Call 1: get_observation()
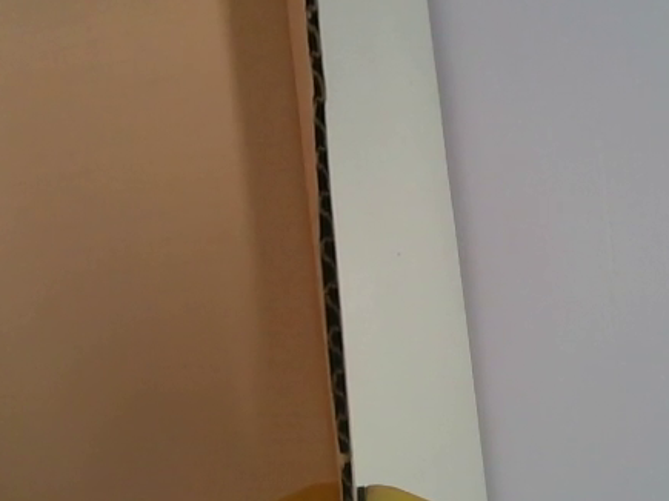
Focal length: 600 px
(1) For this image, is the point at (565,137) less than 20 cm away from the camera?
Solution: nope
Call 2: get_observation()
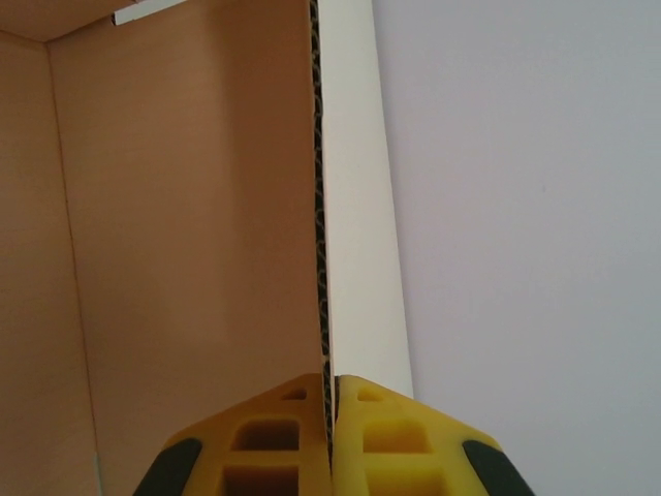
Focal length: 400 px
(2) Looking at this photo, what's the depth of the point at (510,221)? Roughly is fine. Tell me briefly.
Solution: The depth is 48 cm.
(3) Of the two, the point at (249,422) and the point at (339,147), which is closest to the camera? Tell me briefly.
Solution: I'd say the point at (249,422).
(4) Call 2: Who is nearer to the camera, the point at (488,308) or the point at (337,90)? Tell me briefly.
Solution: The point at (337,90) is nearer the lens.
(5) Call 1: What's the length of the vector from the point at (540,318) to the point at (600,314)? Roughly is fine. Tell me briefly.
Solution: Straight line: 5 cm.
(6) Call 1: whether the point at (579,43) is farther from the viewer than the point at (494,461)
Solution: nope
